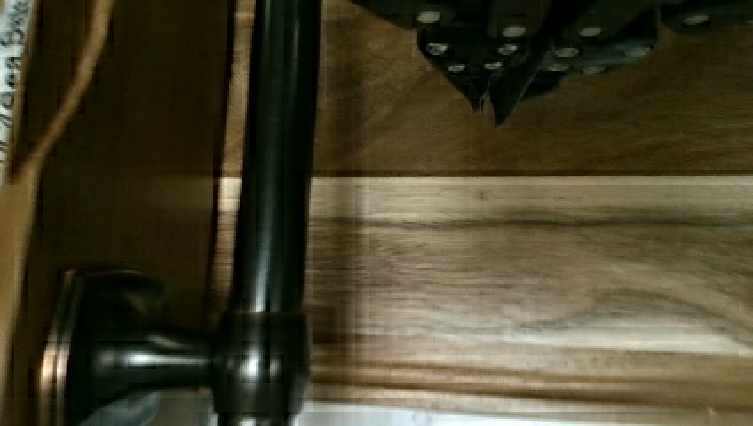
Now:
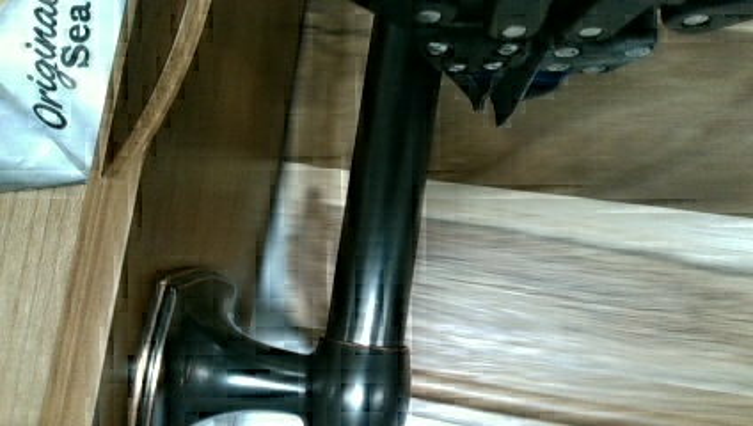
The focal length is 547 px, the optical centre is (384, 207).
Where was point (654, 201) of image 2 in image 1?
[357, 172]
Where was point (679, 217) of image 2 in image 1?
[377, 183]
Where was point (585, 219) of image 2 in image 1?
hidden
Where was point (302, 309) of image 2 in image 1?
hidden
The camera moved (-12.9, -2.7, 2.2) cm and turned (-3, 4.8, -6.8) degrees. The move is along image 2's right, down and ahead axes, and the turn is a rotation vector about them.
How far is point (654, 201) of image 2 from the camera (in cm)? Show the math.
In image 1: (357, 172)
Lens distortion: small
Corrected for the turn = (357, 172) rotated by (3, -4.8, 6.8) degrees = (317, 137)
Parallax in x = 317 - 654 = -337 px
Pixels from centre = 317 - 384 = -67 px
Depth = (focal length · move right - pixels from centre · move ahead) / parallax = (547 · (-12.9) - (-67) · 2.2) / (-337) = (-7056.3 - (-147.4)) / (-337) = -6908.9 / (-337) = 20.5 cm
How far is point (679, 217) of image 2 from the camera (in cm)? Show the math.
In image 1: (377, 183)
Lens distortion: small
Corrected for the turn = (377, 183) rotated by (3, -4.8, 6.8) degrees = (336, 151)
Parallax in x = 336 - 679 = -343 px
Pixels from centre = 336 - 384 = -48 px
Depth = (focal length · move right - pixels from centre · move ahead) / parallax = (547 · (-12.9) - (-48) · 2.2) / (-343) = (-7056.3 - (-105.6)) / (-343) = -6950.7 / (-343) = 20.3 cm
